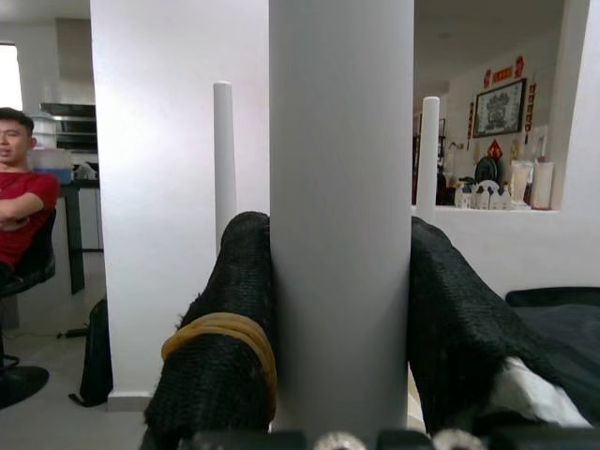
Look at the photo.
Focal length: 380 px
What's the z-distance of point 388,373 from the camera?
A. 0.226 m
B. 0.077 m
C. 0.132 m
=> B
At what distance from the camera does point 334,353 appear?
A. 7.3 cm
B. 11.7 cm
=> A
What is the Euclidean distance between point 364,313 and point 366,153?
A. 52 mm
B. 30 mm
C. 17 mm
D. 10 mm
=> B
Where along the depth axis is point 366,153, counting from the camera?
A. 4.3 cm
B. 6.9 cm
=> B
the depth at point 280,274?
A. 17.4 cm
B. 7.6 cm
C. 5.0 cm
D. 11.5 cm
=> B
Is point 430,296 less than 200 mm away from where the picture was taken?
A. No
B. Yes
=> B
